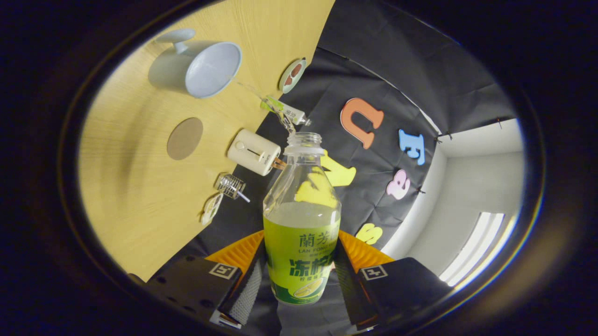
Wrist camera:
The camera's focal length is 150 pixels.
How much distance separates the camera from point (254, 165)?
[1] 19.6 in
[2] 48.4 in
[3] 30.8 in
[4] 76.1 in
1
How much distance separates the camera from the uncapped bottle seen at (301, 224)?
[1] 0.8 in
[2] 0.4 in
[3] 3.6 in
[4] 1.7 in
3
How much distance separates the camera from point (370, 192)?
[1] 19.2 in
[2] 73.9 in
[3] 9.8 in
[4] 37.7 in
4
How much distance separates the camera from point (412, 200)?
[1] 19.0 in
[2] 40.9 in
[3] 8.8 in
2
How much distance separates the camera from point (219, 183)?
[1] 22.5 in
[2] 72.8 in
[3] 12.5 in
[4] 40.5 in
1
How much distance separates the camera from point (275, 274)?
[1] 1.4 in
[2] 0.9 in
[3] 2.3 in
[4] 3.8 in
4
